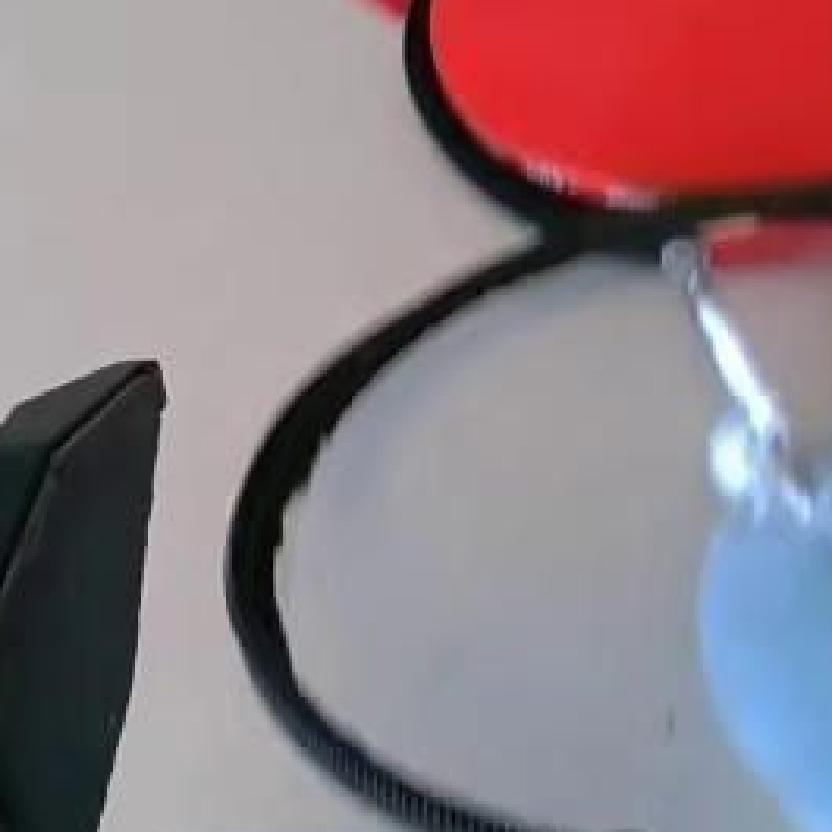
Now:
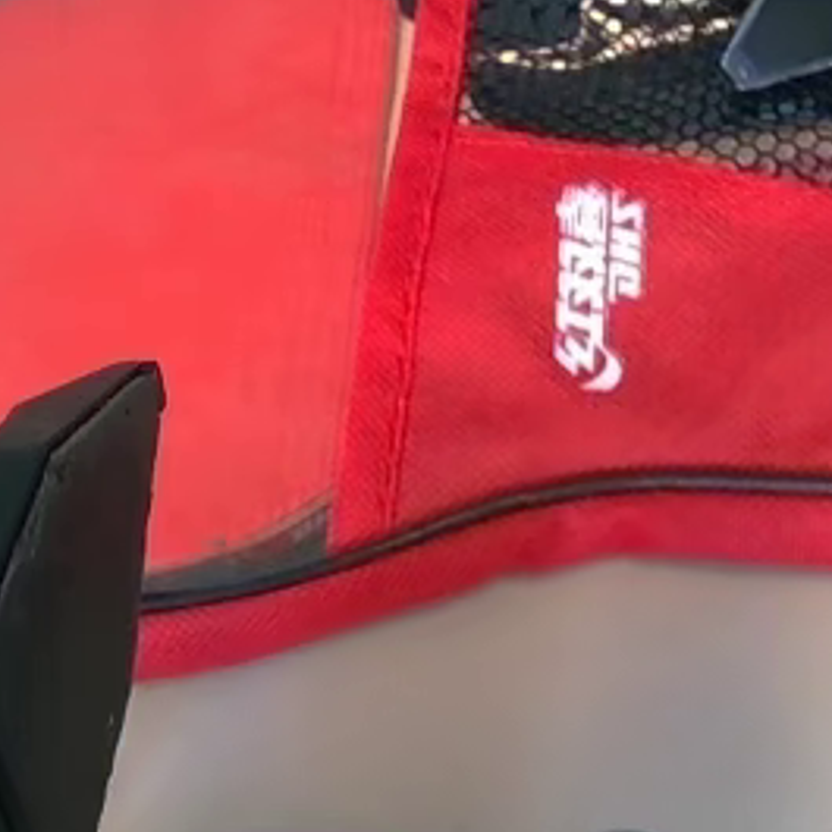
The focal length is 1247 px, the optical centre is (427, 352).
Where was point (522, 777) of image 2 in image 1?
out of view
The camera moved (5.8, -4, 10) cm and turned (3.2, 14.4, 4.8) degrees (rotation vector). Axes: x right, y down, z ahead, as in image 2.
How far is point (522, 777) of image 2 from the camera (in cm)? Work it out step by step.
In image 1: out of view, so can't triangulate
Depth by eye ≈ 19.0 cm
